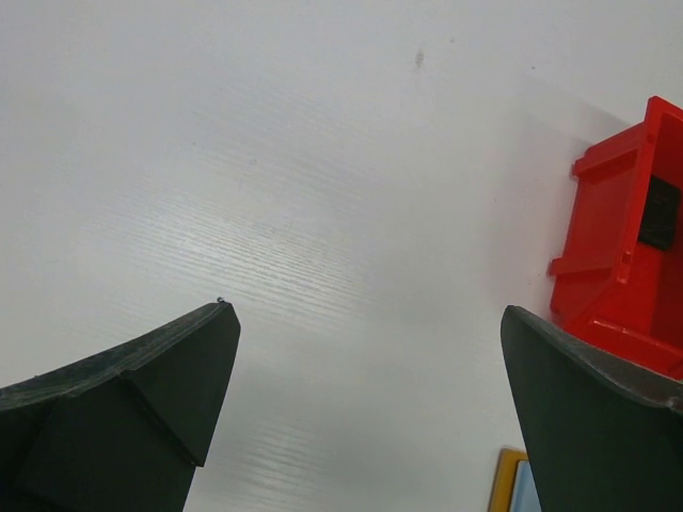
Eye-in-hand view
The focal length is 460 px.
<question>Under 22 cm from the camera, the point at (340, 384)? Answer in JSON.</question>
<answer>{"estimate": false}</answer>
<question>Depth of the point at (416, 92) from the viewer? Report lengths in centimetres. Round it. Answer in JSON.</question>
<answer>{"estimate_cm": 35}</answer>
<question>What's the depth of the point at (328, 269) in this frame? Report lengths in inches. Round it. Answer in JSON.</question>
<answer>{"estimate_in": 13}</answer>
